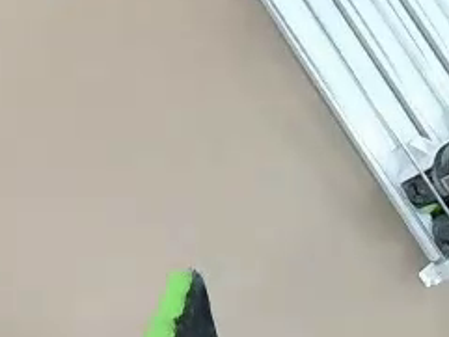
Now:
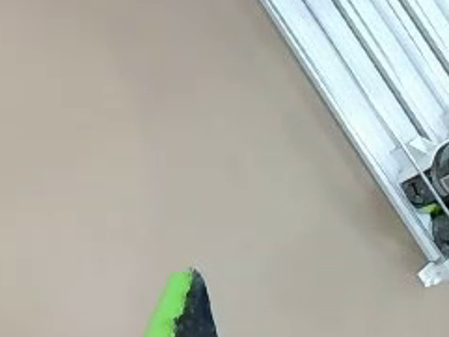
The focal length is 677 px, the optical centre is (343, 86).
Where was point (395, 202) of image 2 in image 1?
[396, 201]
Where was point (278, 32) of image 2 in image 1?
[278, 32]
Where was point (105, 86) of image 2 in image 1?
[105, 86]
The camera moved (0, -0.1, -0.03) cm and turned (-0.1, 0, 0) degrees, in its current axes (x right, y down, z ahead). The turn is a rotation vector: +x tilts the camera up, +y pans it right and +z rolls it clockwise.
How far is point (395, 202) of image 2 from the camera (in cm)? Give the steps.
In image 1: (396, 201)
Lens distortion: small
Without the rotation = (396, 201) rotated by (0.1, 0, 0) degrees = (396, 200)
Shift in y = 200 − 202 = -2 px, too small to triangulate
Depth ≈ 62.9 cm
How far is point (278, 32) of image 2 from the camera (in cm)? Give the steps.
In image 1: (278, 32)
Lens distortion: small
Without the rotation = (278, 32) rotated by (0.1, 0, 0) degrees = (278, 31)
Shift in y = 31 − 32 = -1 px, too small to triangulate
Depth ≈ 63.7 cm
